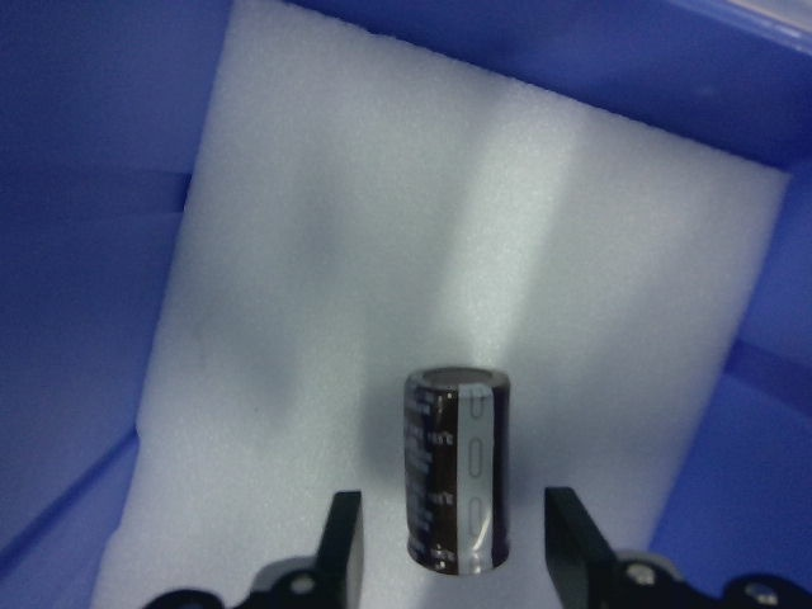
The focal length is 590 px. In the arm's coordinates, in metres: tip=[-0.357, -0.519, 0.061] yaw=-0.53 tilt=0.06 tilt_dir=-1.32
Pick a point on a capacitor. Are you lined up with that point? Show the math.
Capacitor: at (454, 406)
Where the gripper would land: (446, 489)
Error right in the picture ≈ 0.003 m
Error up in the picture ≈ 0.026 m
Picture right, in the arm's axes = (cos(yaw), sin(yaw)) = (cos(-0.53), sin(-0.53)) = (0.863, -0.506)
Picture up, in the arm's axes = (-sin(yaw), cos(yaw)) = (0.506, 0.863)
Move = error right × picture right + error up × picture up = 0.003 × (0.863, -0.506) + 0.026 × (0.506, 0.863) = (0.016, 0.021) m
Goal = tip + move = (-0.357, -0.519) + (0.016, 0.021) = (-0.341, -0.498) m
Distance to move = √(0.016² + 0.021²) = 0.026 m
Lined up (within 0.02 m)? 0.026 ≥ 0.02, so no
